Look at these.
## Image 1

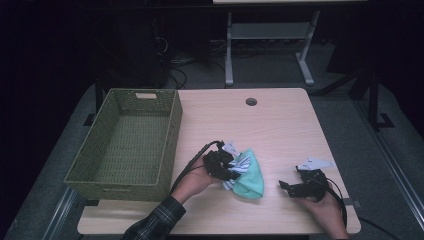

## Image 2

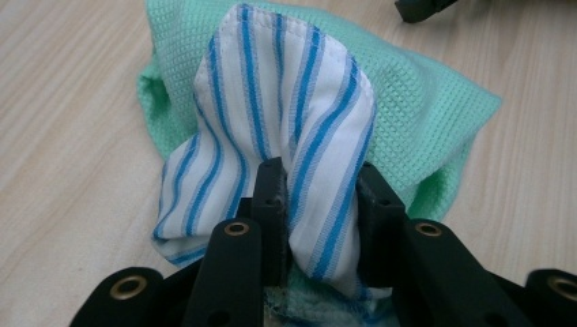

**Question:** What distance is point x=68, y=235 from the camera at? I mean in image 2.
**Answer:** 5.2 inches

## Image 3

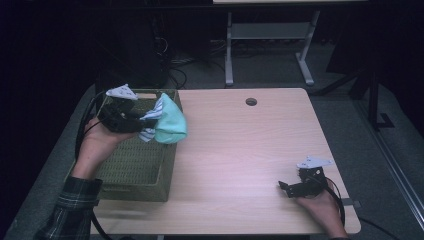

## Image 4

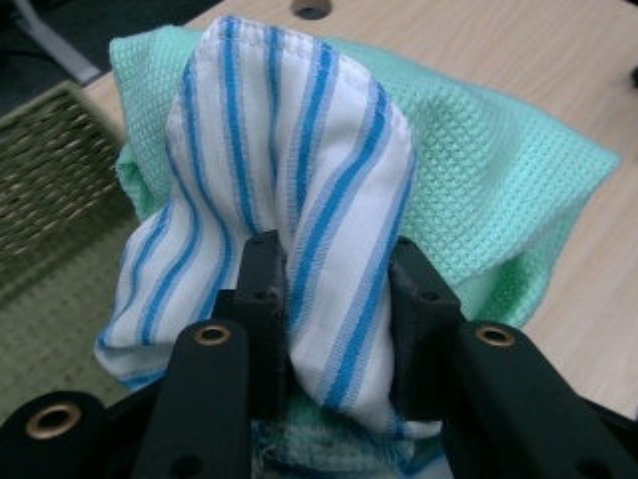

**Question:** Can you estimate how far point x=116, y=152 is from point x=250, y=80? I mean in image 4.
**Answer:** 11.7 inches

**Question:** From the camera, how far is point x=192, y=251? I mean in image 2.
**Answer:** 4.4 inches

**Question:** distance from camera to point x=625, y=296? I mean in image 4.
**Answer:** 13.8 inches

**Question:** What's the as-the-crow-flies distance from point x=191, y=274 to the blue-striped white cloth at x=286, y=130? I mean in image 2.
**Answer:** 1.9 inches

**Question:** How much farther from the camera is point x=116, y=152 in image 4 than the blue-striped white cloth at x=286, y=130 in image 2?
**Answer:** 9.9 inches

